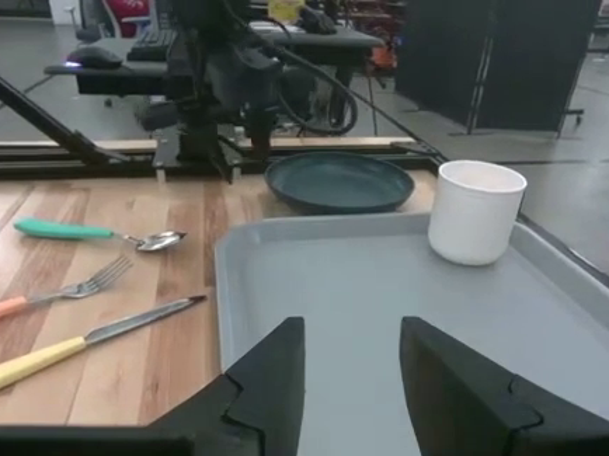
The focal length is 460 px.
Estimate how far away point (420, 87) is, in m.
4.583
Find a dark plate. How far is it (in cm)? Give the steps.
Position in the image: (327, 183)
Edge pixels: (267, 182), (413, 182)
Span in the image = 413 - 267 = 146 px
Physical span ≈ 19.6 cm
Depth = focal length · physical span / span in the image = 460 · 19.6 / 146 = 61.8 cm
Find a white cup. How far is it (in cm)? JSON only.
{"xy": [480, 190], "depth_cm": 42.8}
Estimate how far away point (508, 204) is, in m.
0.437
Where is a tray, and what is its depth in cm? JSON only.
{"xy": [350, 272], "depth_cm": 46.2}
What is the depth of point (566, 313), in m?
0.422
